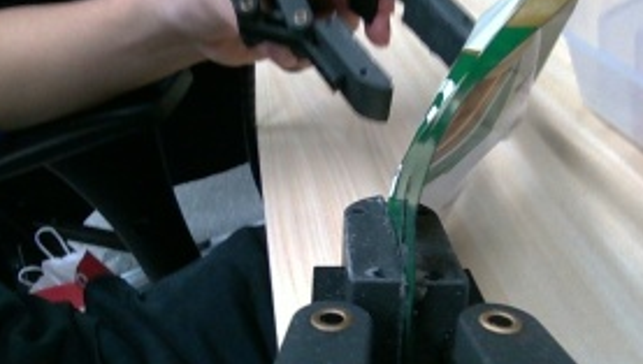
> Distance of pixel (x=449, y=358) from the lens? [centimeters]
I'd say 7 cm.
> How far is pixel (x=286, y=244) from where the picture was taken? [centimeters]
Roughly 29 cm from the viewpoint.
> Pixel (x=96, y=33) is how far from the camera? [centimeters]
Close to 35 cm.
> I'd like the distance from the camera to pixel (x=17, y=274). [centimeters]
Around 121 cm.
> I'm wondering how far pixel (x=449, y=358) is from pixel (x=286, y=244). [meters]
Around 0.22 m.
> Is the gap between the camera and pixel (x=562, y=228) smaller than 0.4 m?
yes
